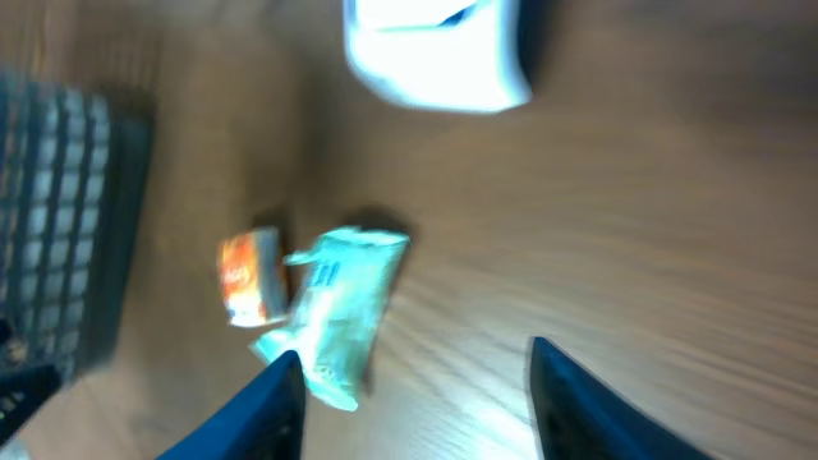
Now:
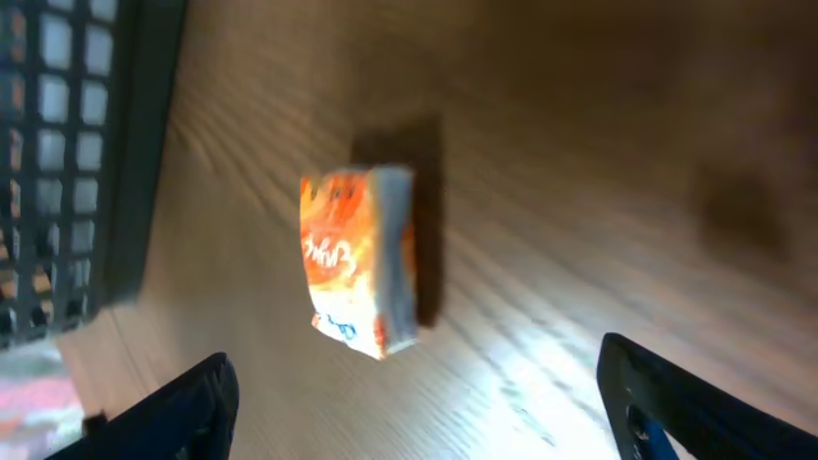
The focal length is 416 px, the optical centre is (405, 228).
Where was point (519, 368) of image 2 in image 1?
hidden
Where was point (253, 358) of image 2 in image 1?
[201, 372]
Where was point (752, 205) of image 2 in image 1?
[388, 223]
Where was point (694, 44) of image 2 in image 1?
[364, 166]
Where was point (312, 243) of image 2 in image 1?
[226, 273]
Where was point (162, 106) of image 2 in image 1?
[133, 217]
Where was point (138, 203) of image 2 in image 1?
[114, 286]
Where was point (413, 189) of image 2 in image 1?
[279, 242]
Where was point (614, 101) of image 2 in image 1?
[345, 190]
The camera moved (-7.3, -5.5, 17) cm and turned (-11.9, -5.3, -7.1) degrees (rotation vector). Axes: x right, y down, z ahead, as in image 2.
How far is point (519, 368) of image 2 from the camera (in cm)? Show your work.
In image 1: hidden, so can't triangulate
Depth ≈ 15.4 cm
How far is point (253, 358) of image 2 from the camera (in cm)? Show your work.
In image 1: (201, 372)
Lens distortion: small
Without the rotation = (201, 372) rotated by (11.9, 5.3, 7.1) degrees = (244, 255)
Disparity in y = 255 - 358 = -103 px
Pixels from centre = 255 - 228 = 27 px
Depth = (focal length × move down - pixels from centre × move ahead) / disparity = (416 × (-5.5) - 27 × 17) / (-103) = (-2288 - 459) / (-103) = -2747 / (-103) = 26.7 cm
